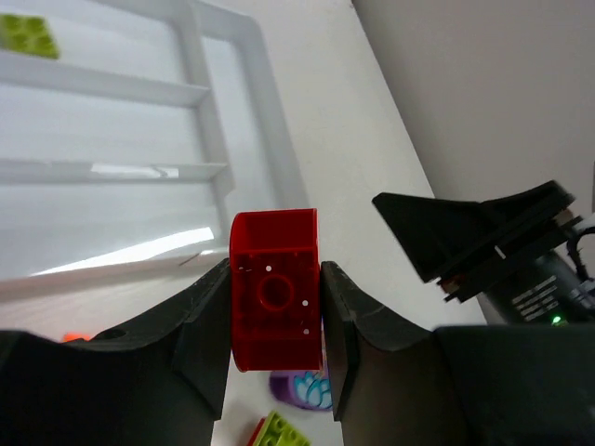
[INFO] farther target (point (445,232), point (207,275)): point (445,232)
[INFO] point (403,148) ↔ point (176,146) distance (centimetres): 41.8
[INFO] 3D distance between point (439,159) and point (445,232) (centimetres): 46.0
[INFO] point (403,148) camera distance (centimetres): 63.0
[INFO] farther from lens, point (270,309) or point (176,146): point (176,146)
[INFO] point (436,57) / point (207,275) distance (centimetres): 66.3
